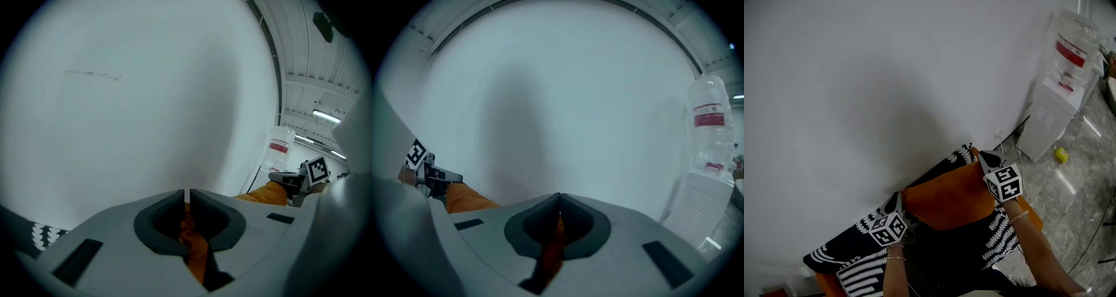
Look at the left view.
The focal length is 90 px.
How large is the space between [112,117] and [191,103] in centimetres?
16.2

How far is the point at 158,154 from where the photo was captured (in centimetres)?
18.5

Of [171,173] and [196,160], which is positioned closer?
[171,173]

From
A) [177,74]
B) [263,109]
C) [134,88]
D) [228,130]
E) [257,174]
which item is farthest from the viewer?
[257,174]

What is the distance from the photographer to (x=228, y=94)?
265 mm

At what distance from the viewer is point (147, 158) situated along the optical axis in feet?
0.566

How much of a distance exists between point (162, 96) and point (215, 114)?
0.167m

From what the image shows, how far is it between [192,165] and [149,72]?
0.823ft

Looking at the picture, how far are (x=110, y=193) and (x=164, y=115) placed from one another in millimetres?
202

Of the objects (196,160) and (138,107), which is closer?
(138,107)

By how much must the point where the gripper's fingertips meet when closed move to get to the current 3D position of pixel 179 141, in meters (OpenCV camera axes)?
(-0.024, -0.068, 0.097)

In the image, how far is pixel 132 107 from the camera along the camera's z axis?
0.423 feet

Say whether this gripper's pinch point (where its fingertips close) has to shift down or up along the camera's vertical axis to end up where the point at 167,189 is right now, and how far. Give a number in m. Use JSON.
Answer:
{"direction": "down", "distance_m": 0.066}

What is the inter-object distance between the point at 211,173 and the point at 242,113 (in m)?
0.313

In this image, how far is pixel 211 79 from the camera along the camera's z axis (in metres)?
0.204

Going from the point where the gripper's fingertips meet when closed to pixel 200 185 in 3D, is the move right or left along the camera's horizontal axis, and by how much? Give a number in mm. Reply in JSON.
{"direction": "right", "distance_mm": 49}

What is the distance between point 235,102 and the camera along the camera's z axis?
303mm

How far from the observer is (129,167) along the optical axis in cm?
15.5

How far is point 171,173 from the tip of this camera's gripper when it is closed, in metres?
0.123

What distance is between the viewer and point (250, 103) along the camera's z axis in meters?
0.395

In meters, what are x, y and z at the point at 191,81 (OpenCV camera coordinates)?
(0.012, -0.153, 0.175)

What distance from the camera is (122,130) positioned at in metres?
0.131

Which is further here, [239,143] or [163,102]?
[239,143]

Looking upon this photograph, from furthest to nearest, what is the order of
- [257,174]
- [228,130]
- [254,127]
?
1. [257,174]
2. [254,127]
3. [228,130]

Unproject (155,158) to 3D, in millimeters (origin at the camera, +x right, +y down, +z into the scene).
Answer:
(-68, 23, 183)

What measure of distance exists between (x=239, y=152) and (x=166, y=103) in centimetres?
47.8

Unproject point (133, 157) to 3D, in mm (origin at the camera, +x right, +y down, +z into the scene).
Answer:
(-103, 19, 156)
